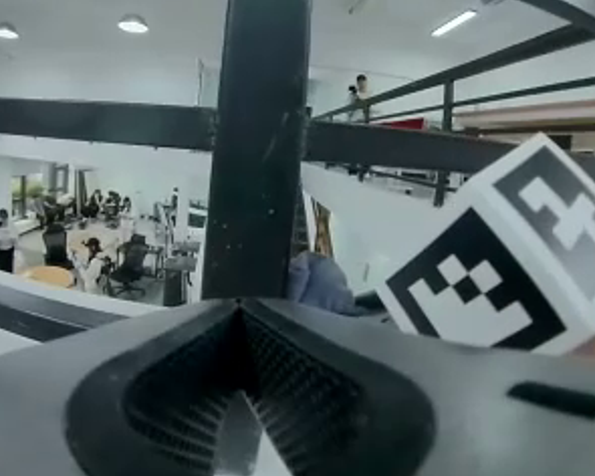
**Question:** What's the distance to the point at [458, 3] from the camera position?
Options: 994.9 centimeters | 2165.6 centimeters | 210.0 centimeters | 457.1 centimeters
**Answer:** 457.1 centimeters

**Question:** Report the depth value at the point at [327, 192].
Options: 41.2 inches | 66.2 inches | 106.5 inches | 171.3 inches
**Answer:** 171.3 inches

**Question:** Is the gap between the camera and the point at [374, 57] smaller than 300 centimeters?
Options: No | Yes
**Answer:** No

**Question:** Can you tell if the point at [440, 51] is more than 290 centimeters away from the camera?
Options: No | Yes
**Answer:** Yes

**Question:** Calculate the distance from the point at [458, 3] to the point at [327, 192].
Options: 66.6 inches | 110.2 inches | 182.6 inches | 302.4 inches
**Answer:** 182.6 inches

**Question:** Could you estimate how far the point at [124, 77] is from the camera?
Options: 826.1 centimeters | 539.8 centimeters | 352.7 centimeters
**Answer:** 539.8 centimeters

